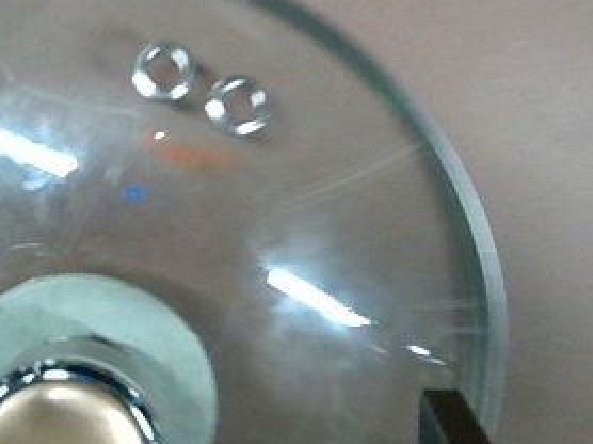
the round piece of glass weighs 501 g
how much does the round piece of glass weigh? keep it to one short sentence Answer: it weighs 501 g.
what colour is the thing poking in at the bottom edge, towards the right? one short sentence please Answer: it's black.
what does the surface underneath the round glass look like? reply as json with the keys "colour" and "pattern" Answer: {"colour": "greyish brown", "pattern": "plain"}
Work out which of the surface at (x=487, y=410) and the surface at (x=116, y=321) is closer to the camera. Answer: The surface at (x=116, y=321).
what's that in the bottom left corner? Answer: a round gold-topped knob with a shiny rim
